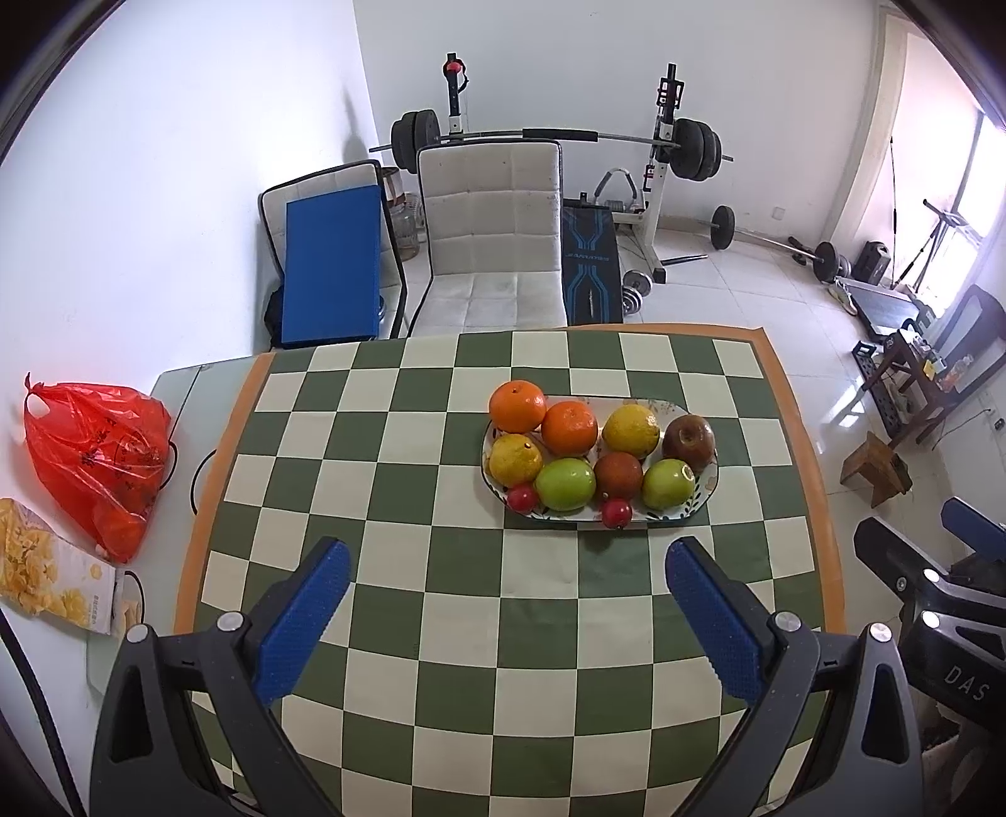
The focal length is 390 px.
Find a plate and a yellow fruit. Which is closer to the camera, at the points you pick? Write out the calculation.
Plate: at (602, 406), depth: about 44.5 cm
Yellow fruit: at (515, 457), depth: about 37.1 cm
Comparison: 37.1 < 44.5
Closer to the camera: yellow fruit
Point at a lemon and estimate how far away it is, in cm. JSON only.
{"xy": [630, 429], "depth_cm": 38.2}
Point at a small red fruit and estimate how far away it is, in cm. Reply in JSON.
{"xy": [522, 498], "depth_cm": 36.7}
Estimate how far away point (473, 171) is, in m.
0.86
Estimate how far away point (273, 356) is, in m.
0.56
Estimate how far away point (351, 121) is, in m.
1.25
